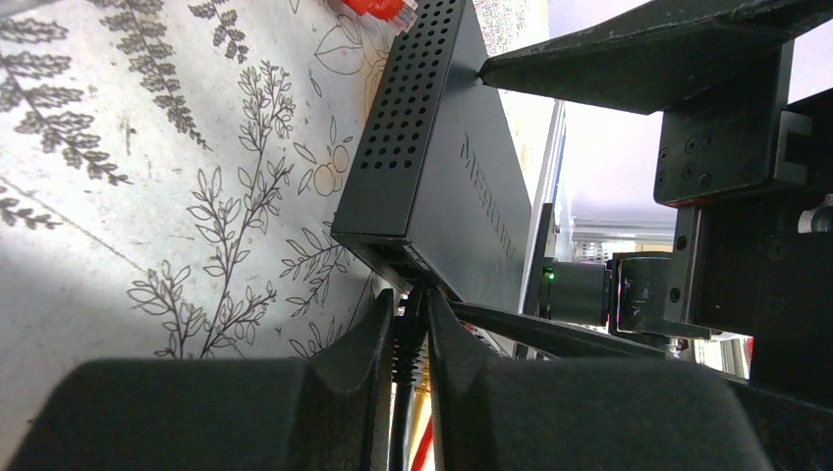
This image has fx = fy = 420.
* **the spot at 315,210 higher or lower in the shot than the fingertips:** higher
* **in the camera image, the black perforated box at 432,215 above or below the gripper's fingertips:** above
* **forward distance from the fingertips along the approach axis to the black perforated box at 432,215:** 8 millimetres
